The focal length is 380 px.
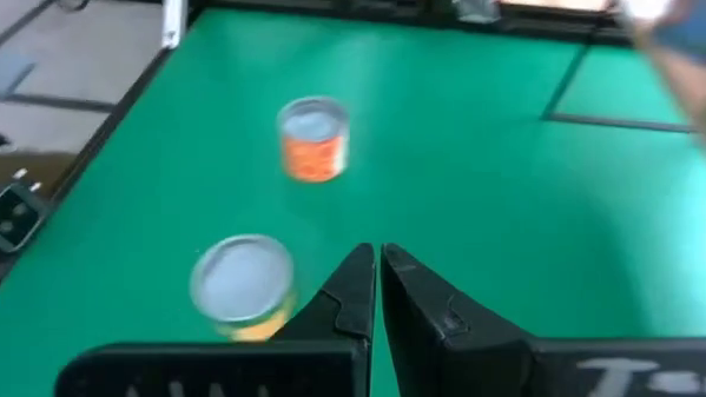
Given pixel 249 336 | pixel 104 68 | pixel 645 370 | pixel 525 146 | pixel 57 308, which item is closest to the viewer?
pixel 645 370

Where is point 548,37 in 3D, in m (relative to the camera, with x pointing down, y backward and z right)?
(-0.246, -0.585, 0.298)

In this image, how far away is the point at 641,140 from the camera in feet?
1.468

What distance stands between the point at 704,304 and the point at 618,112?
254 mm

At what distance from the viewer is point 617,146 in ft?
1.440

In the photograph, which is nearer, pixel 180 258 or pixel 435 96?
pixel 180 258

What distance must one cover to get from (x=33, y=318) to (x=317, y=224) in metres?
0.234

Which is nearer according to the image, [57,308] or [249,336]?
[249,336]

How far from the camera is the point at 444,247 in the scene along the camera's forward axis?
0.343m

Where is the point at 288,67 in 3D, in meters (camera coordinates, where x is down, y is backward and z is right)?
(-0.177, -0.518, -0.088)

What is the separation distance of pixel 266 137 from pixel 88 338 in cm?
24.9

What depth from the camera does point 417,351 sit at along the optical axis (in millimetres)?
71

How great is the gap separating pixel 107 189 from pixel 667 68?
0.485 metres

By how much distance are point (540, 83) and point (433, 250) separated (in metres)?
0.321

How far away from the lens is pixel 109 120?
17.31 inches

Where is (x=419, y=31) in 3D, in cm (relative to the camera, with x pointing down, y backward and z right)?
(-26.0, -59.8, 10.2)

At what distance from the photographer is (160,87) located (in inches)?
19.07

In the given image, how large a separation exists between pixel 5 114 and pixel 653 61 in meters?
0.659

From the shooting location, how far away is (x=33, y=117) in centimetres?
44.3

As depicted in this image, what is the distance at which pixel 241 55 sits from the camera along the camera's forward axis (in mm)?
536

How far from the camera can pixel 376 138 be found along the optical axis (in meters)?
0.432

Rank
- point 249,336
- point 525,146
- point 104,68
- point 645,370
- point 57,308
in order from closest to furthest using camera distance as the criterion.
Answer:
point 645,370
point 249,336
point 57,308
point 525,146
point 104,68

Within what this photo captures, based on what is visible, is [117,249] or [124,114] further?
[124,114]
